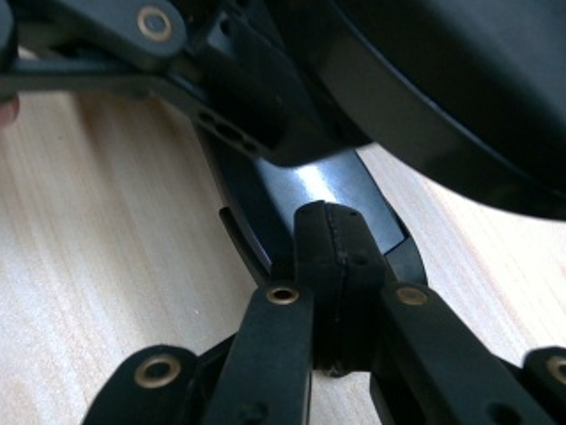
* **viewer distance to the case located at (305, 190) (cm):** 12.1
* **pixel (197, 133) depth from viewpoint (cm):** 13.5
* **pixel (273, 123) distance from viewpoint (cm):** 8.4
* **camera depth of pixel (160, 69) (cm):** 7.1
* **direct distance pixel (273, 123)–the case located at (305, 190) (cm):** 4.0
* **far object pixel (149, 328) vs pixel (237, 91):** pixel (149, 328)
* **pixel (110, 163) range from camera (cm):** 13.2
